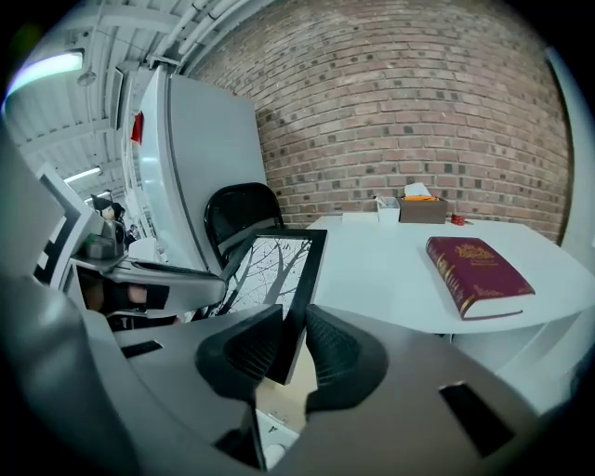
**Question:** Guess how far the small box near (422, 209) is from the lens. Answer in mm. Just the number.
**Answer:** 447

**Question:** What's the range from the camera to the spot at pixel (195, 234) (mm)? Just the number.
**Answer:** 448

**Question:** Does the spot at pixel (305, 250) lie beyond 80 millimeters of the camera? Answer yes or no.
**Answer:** Yes

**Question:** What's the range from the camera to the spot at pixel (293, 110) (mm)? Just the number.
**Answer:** 625

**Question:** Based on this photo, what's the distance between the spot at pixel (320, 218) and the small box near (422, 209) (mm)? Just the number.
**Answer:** 483

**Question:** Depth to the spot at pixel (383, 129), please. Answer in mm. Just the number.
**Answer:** 489

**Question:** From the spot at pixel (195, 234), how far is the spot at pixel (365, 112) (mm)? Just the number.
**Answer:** 894

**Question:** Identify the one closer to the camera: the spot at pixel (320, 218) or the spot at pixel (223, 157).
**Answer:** spot at pixel (223, 157)

